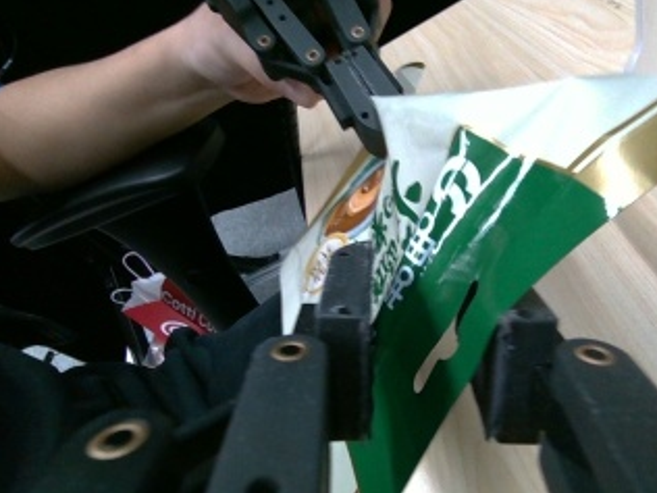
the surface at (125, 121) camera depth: 35.6 cm.
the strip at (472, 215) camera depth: 8.2 cm.
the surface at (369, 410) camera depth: 7.9 cm.
